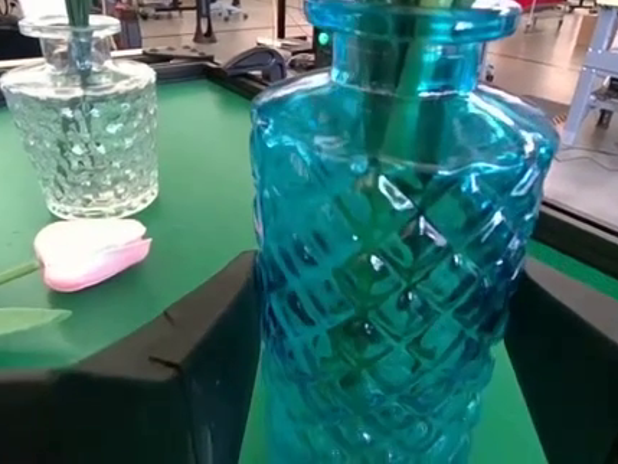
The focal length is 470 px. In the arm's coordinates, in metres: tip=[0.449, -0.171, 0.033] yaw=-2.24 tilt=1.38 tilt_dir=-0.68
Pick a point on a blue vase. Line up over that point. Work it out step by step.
Blue vase: at (392, 219)
Going straight down, the gripper lands at: (372, 280)
Offset right in the image ≈ -0.002 m
Offset up in the image ≈ -0.017 m, after correcting for the viewing angle (in raw pixels, the point is above the landing spot)
Image right, in the arm's axes = (cos(yaw), sin(yaw)) = (cos(-2.24), sin(-2.24)) = (-0.620, -0.784)
Image up, in the arm's axes = (-sin(yaw), cos(yaw)) = (0.784, -0.620)
Move = offset right * image right + offset up * image up = -0.002 * (-0.620, -0.784) + (-0.017) * (0.784, -0.620) = (-0.012, 0.012) m
Goal = tip + move = (0.449, -0.171) + (-0.012, 0.012) = (0.437, -0.159) m
Length of the move = sqrt((-0.012)^2 + 0.012^2) = 0.017 m
Lined up before the move (within 0.02 m)? 0.017 < 0.02, so yes
